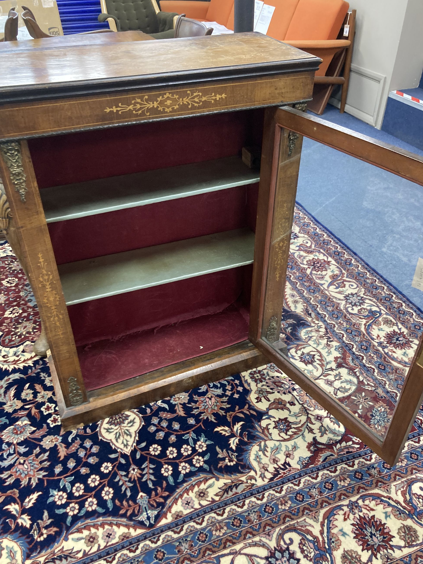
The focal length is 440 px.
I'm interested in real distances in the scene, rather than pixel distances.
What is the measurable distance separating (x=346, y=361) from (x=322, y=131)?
99 cm

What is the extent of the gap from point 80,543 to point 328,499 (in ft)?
2.74

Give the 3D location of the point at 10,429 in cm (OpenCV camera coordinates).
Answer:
(-80, 59, 176)

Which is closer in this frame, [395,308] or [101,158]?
[101,158]

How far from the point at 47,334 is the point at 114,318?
0.49 metres

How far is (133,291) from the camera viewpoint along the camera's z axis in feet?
6.42

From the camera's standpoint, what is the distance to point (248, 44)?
5.03 feet

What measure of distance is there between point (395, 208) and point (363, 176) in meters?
0.69

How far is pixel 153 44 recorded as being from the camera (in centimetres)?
153

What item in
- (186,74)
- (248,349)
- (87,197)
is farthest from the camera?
(248,349)

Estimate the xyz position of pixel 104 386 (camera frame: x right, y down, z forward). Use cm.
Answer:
(-44, 43, 181)

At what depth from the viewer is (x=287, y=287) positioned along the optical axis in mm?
2516

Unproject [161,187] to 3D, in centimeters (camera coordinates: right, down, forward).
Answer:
(-18, -34, 156)

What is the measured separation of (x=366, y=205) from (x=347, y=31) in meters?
2.28

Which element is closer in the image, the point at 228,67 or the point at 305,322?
the point at 228,67

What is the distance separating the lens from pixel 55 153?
150 cm

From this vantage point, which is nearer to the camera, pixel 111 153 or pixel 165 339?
pixel 111 153

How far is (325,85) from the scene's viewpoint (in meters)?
4.63

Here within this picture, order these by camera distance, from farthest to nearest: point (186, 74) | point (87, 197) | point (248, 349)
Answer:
point (248, 349) → point (87, 197) → point (186, 74)

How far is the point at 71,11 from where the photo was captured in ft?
18.8

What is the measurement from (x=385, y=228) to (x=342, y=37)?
272cm

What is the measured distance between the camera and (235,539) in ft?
4.62

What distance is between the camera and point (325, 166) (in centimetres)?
379
